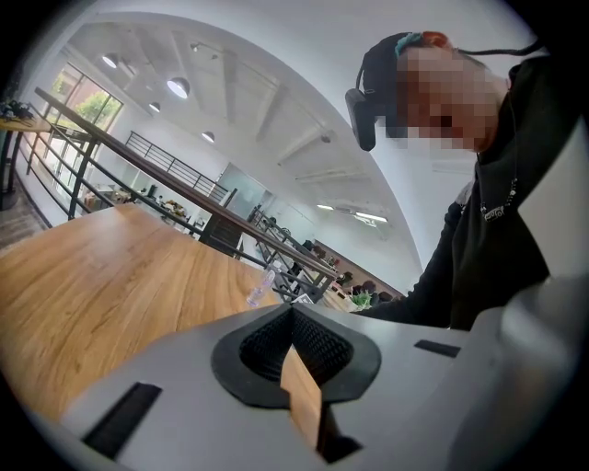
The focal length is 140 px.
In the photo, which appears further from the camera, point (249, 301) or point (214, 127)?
point (214, 127)

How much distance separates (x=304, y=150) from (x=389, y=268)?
4.205m

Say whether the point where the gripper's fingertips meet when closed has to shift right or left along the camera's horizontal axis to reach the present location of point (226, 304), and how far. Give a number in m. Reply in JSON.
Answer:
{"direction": "left", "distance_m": 0.259}

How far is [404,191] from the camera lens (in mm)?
1323

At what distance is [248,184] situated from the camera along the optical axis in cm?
601.7

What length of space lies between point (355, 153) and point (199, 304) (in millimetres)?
1438

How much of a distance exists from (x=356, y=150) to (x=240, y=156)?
5228 millimetres

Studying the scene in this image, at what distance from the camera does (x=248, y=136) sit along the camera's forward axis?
4540 mm

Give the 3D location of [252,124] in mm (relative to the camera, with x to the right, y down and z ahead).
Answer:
(-1271, -3626, 3713)

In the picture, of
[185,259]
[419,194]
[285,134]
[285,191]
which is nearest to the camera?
[185,259]

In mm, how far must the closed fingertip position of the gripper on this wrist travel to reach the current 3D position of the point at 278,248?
801

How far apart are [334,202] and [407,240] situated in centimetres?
359.4

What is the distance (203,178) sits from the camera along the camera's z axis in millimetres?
4624

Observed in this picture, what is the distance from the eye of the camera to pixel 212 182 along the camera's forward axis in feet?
15.548

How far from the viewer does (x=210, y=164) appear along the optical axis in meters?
4.564

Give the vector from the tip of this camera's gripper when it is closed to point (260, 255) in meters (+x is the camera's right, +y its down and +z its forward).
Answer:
(-0.711, 0.375, 2.984)

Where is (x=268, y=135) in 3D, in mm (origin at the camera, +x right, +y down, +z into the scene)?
(-798, -3408, 4074)

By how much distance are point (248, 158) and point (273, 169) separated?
1.149m

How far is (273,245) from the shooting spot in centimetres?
87.7

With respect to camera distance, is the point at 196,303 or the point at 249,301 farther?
the point at 249,301

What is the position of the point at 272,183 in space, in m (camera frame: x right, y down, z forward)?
(-0.826, -2.293, 5.779)

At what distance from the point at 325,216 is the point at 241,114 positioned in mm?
5174

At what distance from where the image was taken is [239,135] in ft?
14.473

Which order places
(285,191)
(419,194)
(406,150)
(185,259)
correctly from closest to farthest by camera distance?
(185,259) → (406,150) → (419,194) → (285,191)

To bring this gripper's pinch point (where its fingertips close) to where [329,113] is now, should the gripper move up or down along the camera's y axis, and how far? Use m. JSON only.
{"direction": "up", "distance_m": 0.951}

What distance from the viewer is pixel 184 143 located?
384.5 cm

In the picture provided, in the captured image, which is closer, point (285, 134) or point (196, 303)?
point (196, 303)
